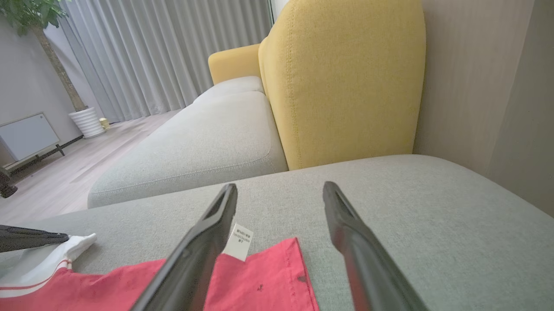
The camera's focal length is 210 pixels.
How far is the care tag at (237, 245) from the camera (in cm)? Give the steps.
Real size: about 3.0 cm
Edge pixels: (233, 256), (245, 228)
Apparent size = sqrt((245 - 233)^2 + (256 - 228)^2) = 30 px
Distance = focal length * real size / apparent size = 210 * 3.0 / 30 = 21.0 cm
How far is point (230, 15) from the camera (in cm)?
298.8
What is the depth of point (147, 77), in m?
3.231
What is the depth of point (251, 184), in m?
0.377
